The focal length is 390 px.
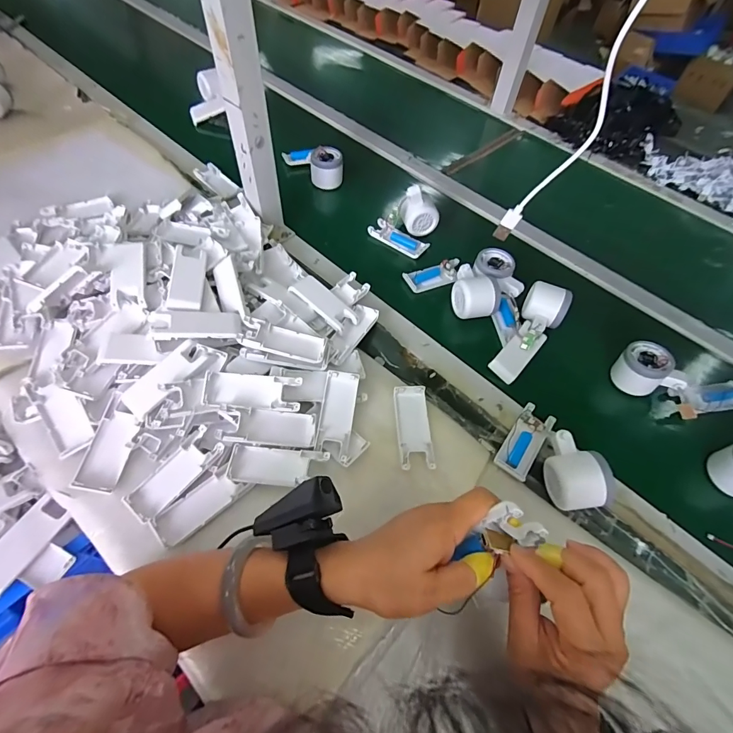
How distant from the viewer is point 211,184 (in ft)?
2.37

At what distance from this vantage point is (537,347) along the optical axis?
54.2cm

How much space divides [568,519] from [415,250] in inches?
17.96

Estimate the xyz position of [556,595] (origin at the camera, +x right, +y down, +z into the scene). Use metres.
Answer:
(0.120, 0.145, 0.242)

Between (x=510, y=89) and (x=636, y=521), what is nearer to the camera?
(x=636, y=521)

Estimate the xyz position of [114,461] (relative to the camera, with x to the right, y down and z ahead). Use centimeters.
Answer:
(-26.8, 10.2, 42.1)

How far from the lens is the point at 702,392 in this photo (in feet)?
1.74

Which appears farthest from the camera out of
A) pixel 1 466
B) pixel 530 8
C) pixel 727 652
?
pixel 530 8

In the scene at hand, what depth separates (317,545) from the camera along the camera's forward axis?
11.30 inches

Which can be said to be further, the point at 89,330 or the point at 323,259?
the point at 323,259

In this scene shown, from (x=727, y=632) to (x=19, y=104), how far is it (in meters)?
1.40

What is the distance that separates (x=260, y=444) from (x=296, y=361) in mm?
107

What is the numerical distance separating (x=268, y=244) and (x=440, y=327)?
0.978ft

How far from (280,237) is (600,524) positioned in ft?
1.97

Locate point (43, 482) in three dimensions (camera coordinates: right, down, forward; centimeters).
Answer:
(-34.2, 12.3, 41.8)

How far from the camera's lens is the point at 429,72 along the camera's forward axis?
3.552 feet

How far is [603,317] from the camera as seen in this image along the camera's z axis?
0.65 m

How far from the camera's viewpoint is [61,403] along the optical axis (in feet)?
1.45

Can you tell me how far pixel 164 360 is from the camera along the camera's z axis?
45.0cm

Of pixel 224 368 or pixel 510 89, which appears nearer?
pixel 224 368

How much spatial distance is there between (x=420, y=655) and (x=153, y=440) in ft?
1.15

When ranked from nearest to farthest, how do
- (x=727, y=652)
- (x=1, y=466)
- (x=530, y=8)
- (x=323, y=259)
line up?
(x=727, y=652) → (x=1, y=466) → (x=323, y=259) → (x=530, y=8)

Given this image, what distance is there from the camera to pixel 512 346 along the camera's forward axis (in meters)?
0.54
